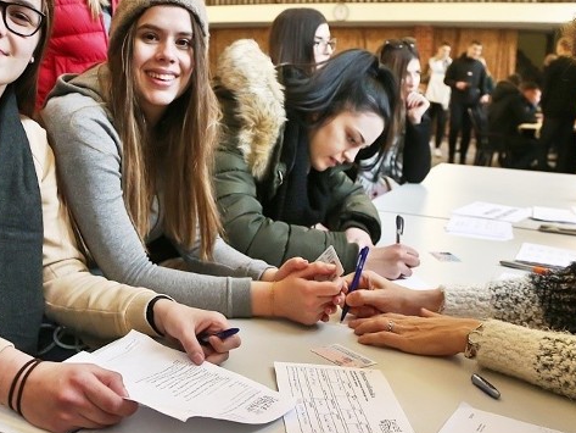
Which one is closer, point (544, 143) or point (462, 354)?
point (462, 354)

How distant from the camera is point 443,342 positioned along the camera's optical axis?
1.31 meters

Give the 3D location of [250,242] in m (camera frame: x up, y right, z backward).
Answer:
(-0.07, -0.10, -1.95)

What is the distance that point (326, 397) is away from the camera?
1.11 m

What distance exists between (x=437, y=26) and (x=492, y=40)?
0.89 meters

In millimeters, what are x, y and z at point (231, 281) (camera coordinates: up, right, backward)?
(-133, -116, -1469)

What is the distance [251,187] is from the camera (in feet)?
6.74

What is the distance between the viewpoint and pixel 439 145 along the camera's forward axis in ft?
36.3

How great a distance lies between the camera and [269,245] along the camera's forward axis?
195 cm

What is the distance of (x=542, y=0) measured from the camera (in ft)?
34.5

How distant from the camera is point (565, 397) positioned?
117cm

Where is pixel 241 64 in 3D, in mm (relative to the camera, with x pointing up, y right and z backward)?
(442, -136, -2069)

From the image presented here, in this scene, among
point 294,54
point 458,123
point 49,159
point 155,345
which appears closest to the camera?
point 155,345

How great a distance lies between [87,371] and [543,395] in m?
0.71

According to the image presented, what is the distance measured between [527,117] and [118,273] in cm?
735

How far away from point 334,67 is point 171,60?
0.75 m

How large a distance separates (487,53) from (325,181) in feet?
32.4

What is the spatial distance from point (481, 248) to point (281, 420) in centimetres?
140

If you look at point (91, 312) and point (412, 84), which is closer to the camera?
point (91, 312)

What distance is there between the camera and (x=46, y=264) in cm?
142

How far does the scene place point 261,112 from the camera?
202 centimetres

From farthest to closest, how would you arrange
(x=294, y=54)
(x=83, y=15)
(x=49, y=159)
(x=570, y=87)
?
1. (x=570, y=87)
2. (x=294, y=54)
3. (x=83, y=15)
4. (x=49, y=159)

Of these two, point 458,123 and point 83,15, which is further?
point 458,123
